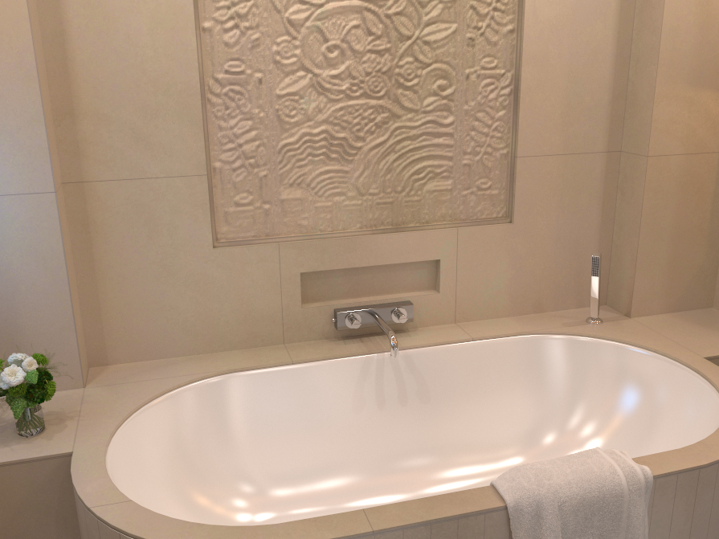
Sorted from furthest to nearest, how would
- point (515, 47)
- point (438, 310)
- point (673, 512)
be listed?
point (438, 310), point (515, 47), point (673, 512)

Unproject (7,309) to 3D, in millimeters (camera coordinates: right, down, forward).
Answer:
(-1005, 115, 2038)

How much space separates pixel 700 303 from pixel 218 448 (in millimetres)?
1872

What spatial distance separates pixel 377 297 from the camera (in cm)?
254

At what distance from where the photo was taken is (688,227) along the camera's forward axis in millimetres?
2615

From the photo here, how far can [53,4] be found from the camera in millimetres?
1992

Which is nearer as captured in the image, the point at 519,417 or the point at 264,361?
the point at 264,361

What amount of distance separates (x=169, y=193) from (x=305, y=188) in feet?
1.43

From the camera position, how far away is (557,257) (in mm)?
2671

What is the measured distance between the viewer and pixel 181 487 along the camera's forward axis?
2.11 meters

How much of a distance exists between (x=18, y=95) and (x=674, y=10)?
203 cm

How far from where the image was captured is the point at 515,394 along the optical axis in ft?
8.24

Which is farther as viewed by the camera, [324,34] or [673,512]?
[324,34]

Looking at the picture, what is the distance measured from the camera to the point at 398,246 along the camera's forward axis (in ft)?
8.13

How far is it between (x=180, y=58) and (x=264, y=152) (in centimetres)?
38

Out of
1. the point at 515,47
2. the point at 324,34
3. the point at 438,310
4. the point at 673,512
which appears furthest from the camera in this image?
the point at 438,310

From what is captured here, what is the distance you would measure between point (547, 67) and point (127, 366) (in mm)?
1726

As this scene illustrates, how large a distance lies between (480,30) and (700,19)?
2.43 ft

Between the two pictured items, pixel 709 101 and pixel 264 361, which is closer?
pixel 264 361

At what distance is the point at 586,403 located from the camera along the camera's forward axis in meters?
2.49

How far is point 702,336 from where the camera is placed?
97.5 inches

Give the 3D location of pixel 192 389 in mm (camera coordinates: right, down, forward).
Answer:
(-517, 373, 2201)

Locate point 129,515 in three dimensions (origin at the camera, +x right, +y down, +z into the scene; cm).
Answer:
(-50, 54, 155)
